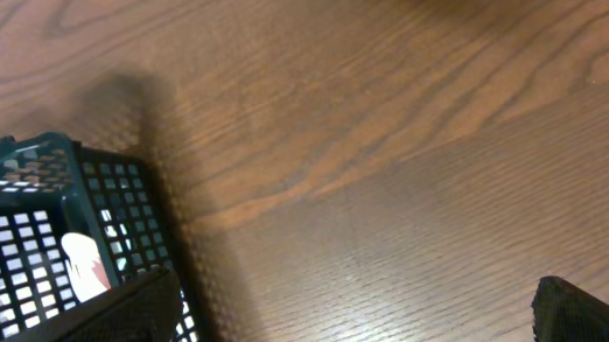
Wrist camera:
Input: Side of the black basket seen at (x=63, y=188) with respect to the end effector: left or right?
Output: left
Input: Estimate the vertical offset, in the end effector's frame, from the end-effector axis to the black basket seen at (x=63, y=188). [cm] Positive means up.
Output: -8.9
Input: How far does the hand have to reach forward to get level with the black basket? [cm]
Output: 22.2
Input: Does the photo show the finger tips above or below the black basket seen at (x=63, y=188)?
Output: below
